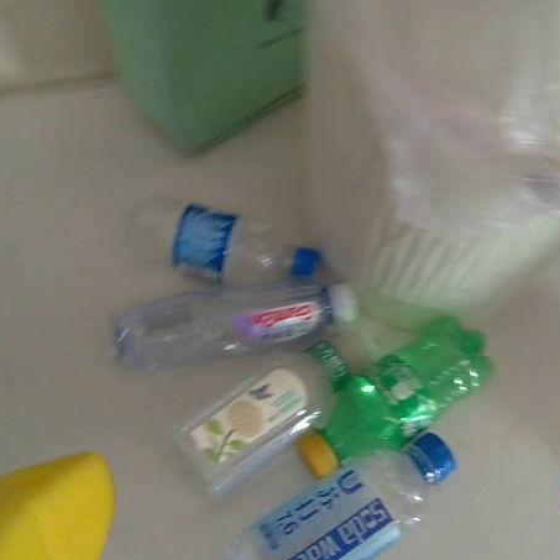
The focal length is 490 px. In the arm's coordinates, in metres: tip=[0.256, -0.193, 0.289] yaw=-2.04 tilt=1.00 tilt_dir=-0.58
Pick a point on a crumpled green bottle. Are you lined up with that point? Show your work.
Crumpled green bottle: at (412, 385)
Spot straight below the gripper: (282, 551)
Gap right in the image ~ 0.084 m
Gap up in the image ~ 0.101 m
Image right, in the arm's axes = (cos(yaw), sin(yaw)) = (cos(-2.04), sin(-2.04)) = (-0.452, -0.892)
Image up, in the arm's axes = (-sin(yaw), cos(yaw)) = (0.892, -0.452)
Move = gap right * image right + gap up * image up = 0.084 * (-0.452, -0.892) + 0.101 * (0.892, -0.452) = (0.052, -0.121) m
New position = tip + move = (0.256, -0.193) + (0.052, -0.121) = (0.308, -0.314) m
Distance to move = sqrt(0.052**2 + (-0.121)**2) = 0.132 m
Lined up (within 0.02 m)? 0.132 >= 0.02, so no
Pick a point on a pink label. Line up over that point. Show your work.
Pink label: at (286, 322)
Spot straight below the gripper: (282, 551)
Gap right in the image ~ -0.004 m
Gap up in the image ~ 0.149 m
Image right, in the arm's axes = (cos(yaw), sin(yaw)) = (cos(-2.04), sin(-2.04)) = (-0.452, -0.892)
Image up, in the arm's axes = (-sin(yaw), cos(yaw)) = (0.892, -0.452)
Move = gap right * image right + gap up * image up = -0.004 * (-0.452, -0.892) + 0.149 * (0.892, -0.452) = (0.135, -0.064) m
New position = tip + move = (0.256, -0.193) + (0.135, -0.064) = (0.391, -0.257) m
Distance to move = sqrt(0.135**2 + (-0.064)**2) = 0.149 m
Already lined up (within 0.02 m)? 0.149 >= 0.02, so no
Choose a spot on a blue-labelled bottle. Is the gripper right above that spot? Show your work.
Blue-labelled bottle: at (219, 241)
Spot straight below the gripper: (282, 551)
Gap right in the image ~ -0.058 m
Gap up in the image ~ 0.215 m
Image right, in the arm's axes = (cos(yaw), sin(yaw)) = (cos(-2.04), sin(-2.04)) = (-0.452, -0.892)
Image up, in the arm's axes = (-sin(yaw), cos(yaw)) = (0.892, -0.452)
Move = gap right * image right + gap up * image up = -0.058 * (-0.452, -0.892) + 0.215 * (0.892, -0.452) = (0.218, -0.045) m
New position = tip + move = (0.256, -0.193) + (0.218, -0.045) = (0.474, -0.238) m
Distance to move = sqrt(0.218**2 + (-0.045)**2) = 0.223 m
Lined up (within 0.02 m)? 0.223 >= 0.02, so no
